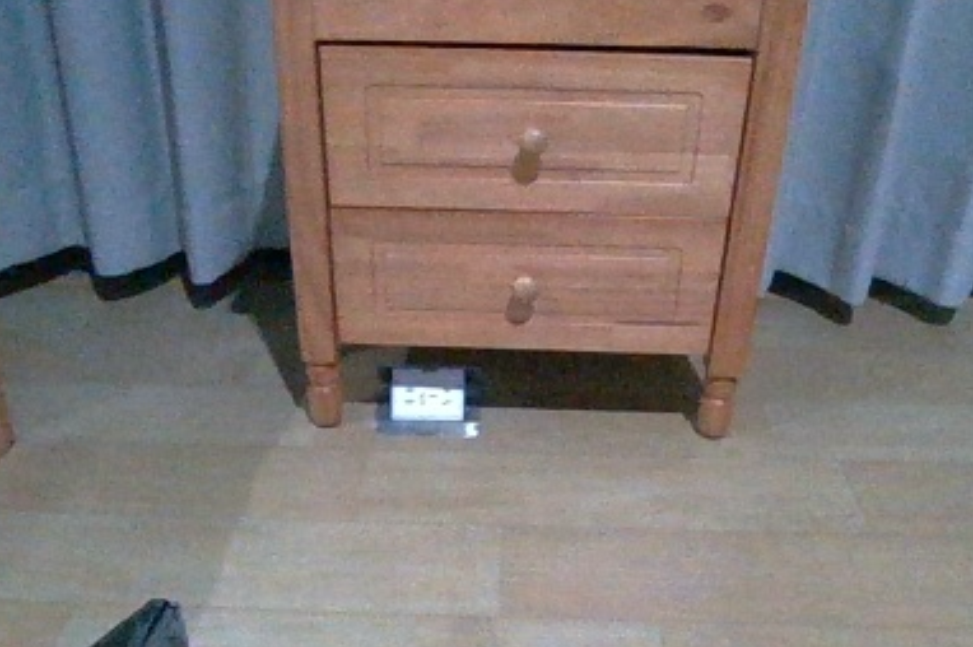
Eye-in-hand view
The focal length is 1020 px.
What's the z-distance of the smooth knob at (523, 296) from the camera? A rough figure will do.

Approx. 949 millimetres

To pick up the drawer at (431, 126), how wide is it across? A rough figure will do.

Approx. 134 millimetres

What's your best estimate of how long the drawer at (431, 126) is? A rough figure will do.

Approx. 360 millimetres

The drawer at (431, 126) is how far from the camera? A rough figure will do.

Approx. 883 millimetres

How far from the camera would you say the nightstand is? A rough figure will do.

Approx. 870 millimetres

